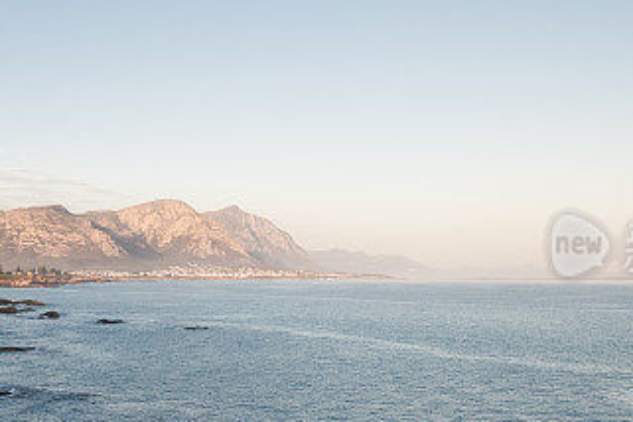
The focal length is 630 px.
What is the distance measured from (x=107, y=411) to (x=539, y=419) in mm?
30189

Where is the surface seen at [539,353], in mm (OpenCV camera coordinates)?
(26129, 18442, 83028)

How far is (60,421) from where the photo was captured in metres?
38.7

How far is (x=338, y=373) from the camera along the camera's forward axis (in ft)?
205

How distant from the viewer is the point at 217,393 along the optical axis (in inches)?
1981

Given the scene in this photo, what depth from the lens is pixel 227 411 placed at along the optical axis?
44110 millimetres

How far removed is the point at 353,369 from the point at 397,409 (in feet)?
60.3

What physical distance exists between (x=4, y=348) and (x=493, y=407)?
53.4m

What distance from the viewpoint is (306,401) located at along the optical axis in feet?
160

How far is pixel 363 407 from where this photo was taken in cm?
4718

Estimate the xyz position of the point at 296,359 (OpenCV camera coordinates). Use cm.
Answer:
(-302, 1762, 7155)

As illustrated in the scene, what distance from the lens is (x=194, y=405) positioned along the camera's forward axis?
149 ft

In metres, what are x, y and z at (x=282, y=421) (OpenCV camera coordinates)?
(-2.69, 14.64, 42.14)

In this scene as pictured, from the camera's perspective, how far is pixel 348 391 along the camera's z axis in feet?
175

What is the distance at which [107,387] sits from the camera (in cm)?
5043
